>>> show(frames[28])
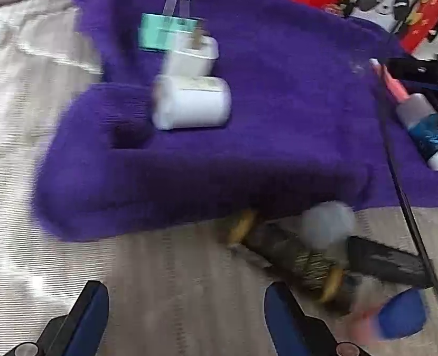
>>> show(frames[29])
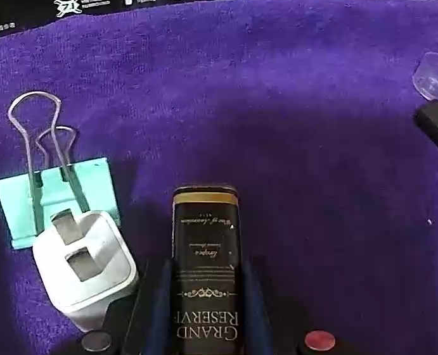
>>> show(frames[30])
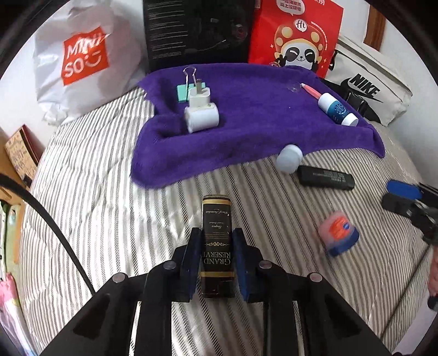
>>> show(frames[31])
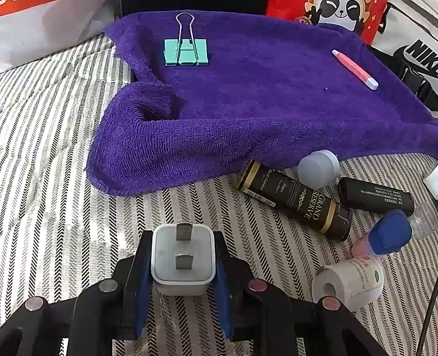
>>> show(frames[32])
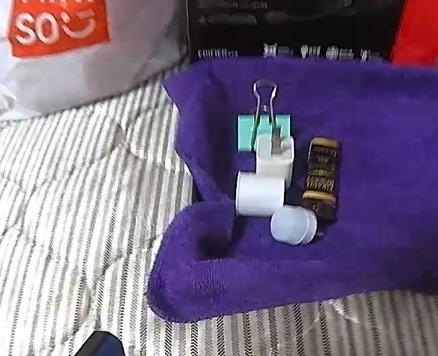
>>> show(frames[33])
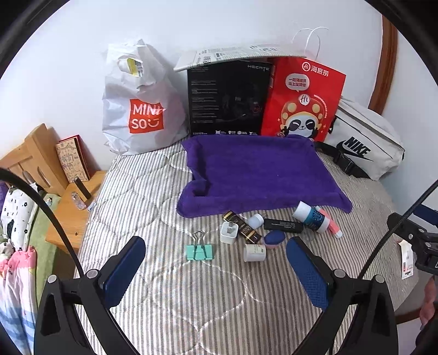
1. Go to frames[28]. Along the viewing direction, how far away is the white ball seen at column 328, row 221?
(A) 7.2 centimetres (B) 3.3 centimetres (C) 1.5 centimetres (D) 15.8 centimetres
D
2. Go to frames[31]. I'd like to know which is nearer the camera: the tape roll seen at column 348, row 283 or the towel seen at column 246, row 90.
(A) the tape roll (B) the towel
A
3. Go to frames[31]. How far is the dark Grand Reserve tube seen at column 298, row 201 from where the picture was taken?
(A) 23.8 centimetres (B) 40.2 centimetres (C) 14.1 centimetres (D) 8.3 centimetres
C
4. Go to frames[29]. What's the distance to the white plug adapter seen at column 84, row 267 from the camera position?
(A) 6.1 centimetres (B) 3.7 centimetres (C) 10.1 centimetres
C
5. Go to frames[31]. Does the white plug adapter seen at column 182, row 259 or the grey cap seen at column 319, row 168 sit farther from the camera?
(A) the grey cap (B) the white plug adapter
A
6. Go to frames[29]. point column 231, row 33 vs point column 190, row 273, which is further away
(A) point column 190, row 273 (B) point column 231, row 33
B
